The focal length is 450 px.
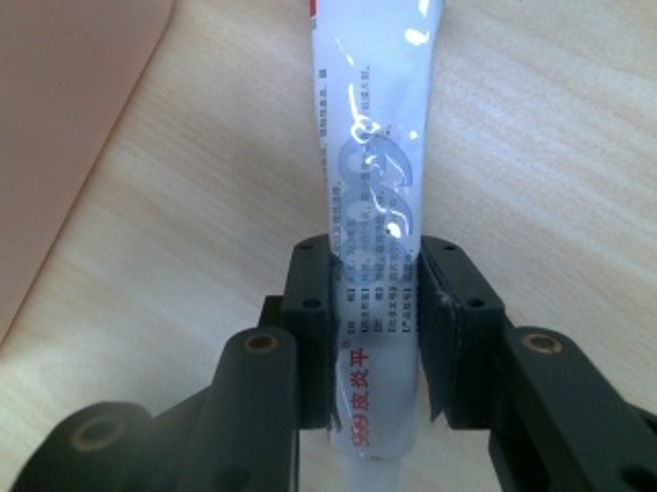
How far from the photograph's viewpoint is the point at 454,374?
0.251 ft

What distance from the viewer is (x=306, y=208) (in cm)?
12.9

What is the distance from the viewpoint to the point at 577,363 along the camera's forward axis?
2.53 inches

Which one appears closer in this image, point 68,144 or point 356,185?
point 356,185

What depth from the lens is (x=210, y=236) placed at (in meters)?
0.132

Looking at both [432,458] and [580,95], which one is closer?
[580,95]

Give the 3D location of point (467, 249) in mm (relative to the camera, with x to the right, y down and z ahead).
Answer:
(40, 1, 128)

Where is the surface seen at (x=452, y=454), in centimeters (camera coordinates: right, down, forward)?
(3.9, 6.6, 14.0)

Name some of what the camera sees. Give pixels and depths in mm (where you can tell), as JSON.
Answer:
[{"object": "white tube", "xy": [372, 195], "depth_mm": 90}, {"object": "box wall", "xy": [5, 167]}]

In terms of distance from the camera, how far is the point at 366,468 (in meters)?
0.110

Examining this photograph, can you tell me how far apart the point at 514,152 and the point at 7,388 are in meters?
0.174

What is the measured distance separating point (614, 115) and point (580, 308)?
0.178 feet

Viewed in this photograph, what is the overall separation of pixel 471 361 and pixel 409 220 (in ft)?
0.100

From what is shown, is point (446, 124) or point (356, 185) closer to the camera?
point (356, 185)

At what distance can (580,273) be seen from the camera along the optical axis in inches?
4.98

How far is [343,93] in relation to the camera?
0.284 feet

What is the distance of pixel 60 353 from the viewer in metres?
0.142

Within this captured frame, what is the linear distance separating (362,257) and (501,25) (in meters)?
0.075
